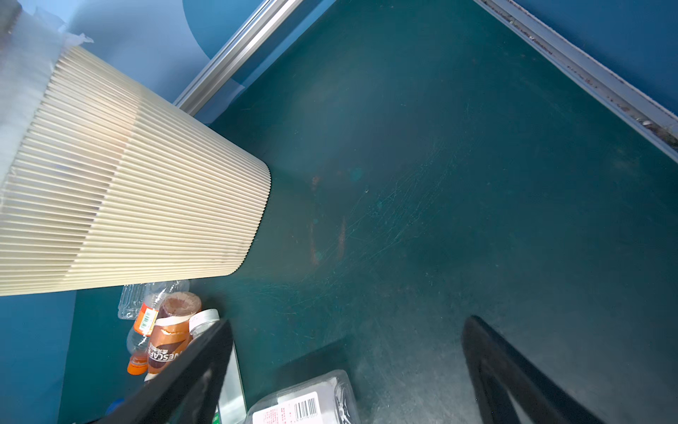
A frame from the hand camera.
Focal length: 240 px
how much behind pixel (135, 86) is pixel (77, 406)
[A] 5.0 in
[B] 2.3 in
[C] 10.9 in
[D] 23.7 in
C
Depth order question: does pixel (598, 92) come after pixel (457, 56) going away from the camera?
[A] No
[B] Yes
A
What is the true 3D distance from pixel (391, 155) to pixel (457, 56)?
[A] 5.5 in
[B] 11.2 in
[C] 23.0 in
A
